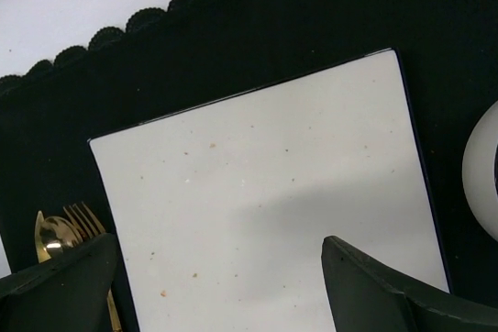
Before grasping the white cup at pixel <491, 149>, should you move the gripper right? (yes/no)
Yes.
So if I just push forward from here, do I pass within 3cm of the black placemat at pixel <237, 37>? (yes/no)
Yes.
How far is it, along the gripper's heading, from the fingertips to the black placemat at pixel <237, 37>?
16cm.
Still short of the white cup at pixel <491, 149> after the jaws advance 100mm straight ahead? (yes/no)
No.
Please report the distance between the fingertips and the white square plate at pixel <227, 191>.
10cm.
